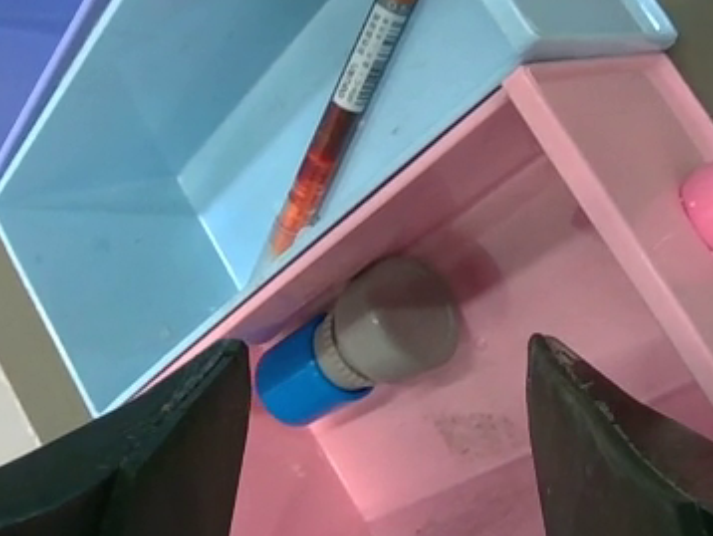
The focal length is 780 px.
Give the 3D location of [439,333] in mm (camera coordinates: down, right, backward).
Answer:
(18, 22, -210)

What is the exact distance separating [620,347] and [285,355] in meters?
0.094

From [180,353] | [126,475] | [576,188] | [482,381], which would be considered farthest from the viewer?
[482,381]

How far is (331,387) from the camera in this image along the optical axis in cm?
22.2

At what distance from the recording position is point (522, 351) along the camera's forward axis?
0.690 ft

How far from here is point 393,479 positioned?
0.826 feet

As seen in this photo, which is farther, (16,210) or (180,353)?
(16,210)

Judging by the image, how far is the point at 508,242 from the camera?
0.205 m

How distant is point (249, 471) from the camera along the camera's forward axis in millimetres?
246

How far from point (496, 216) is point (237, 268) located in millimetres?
102

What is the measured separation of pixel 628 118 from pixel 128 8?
0.114 metres

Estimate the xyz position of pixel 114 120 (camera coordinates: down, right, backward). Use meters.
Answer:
(-0.042, -0.068, -0.221)

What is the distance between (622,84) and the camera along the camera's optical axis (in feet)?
0.479

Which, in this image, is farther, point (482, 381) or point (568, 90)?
point (482, 381)

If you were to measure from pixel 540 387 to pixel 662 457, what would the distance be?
0.158ft

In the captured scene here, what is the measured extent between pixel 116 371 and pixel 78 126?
7.1 centimetres

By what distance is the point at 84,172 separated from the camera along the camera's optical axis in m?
0.239

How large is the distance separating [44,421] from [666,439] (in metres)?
0.365

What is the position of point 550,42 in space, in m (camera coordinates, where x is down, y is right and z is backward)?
(-0.035, 0.030, -0.119)

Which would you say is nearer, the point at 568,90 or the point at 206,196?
the point at 568,90

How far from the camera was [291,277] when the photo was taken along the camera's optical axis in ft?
0.542

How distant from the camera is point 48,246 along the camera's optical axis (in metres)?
0.233

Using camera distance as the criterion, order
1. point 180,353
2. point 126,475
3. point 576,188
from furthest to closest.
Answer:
point 180,353 > point 576,188 > point 126,475
